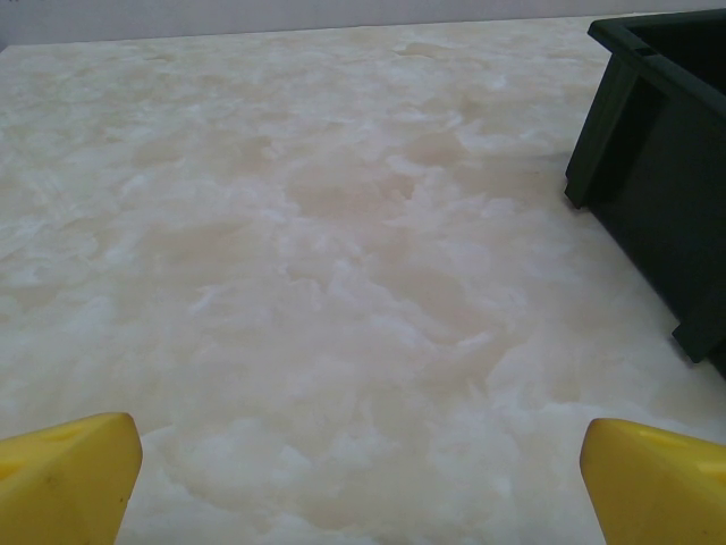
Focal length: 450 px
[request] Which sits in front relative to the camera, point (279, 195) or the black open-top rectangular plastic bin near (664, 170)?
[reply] the black open-top rectangular plastic bin near (664, 170)
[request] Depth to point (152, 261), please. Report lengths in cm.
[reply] approx. 21.6 centimeters
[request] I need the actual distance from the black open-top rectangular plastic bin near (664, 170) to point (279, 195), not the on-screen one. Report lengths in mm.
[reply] approx. 179 millimeters
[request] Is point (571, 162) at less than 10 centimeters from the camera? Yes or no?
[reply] no
